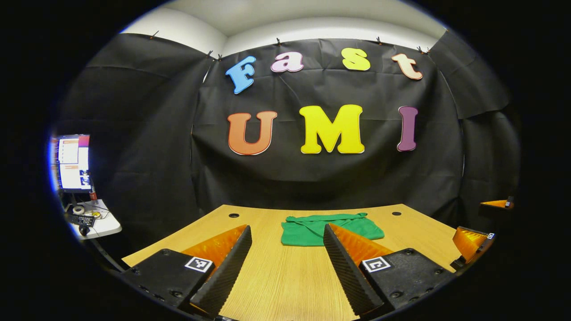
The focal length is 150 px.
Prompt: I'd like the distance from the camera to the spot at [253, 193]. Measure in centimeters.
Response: 79.8 cm.

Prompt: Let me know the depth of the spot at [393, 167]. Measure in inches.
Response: 26.7 in.

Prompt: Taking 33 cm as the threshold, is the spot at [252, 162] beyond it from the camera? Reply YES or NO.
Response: YES.

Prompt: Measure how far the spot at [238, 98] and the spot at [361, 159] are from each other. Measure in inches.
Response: 32.6 in.

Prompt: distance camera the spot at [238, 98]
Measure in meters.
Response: 0.779 m.

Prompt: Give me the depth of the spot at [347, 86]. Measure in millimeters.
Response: 662 mm.

